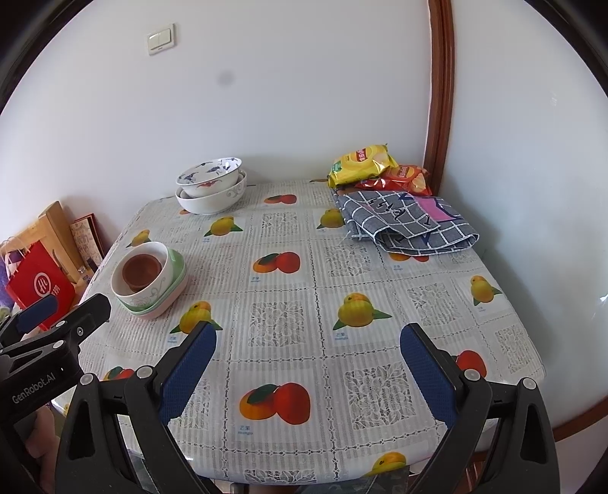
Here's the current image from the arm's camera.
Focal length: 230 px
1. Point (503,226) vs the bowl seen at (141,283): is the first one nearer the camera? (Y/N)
N.
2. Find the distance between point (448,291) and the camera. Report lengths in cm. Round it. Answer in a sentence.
Its depth is about 35 cm.
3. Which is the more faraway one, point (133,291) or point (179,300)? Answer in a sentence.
Point (179,300) is more distant.
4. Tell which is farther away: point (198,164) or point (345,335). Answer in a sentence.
That's point (198,164).
